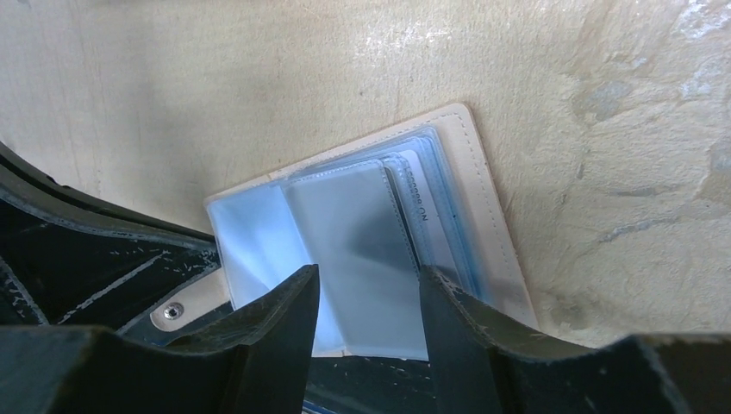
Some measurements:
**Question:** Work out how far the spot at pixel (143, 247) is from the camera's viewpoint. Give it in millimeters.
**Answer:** 171 mm

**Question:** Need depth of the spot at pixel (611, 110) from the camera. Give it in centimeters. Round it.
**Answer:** 11 cm

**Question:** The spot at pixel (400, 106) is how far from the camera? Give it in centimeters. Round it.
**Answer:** 14 cm

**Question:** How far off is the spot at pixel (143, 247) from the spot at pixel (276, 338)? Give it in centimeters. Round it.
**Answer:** 12 cm

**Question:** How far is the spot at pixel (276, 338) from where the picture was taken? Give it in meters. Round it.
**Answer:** 0.08 m

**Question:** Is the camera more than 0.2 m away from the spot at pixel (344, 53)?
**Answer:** No

